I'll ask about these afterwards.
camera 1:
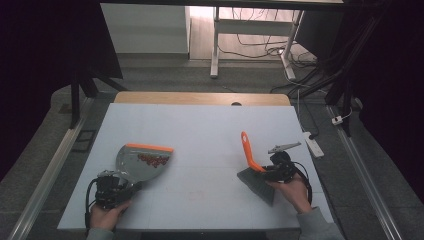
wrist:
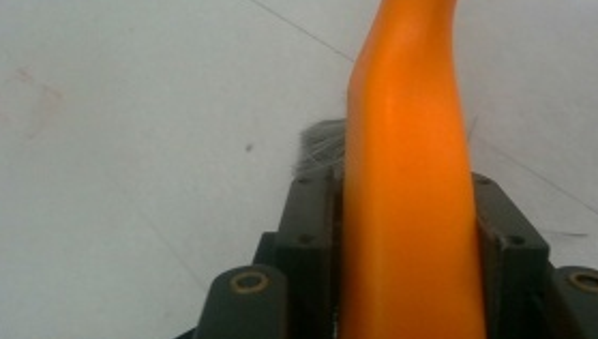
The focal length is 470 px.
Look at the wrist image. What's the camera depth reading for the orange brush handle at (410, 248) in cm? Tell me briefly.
Depth: 7.8 cm.
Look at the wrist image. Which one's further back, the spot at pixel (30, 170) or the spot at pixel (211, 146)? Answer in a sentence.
The spot at pixel (30, 170) is the farther one.
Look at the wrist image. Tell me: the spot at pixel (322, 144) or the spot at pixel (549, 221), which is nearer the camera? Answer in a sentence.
Pretty sure it's the spot at pixel (549, 221).
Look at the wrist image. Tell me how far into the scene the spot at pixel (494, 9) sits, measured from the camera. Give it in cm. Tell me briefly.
Roughly 15.2 cm from the viewpoint.
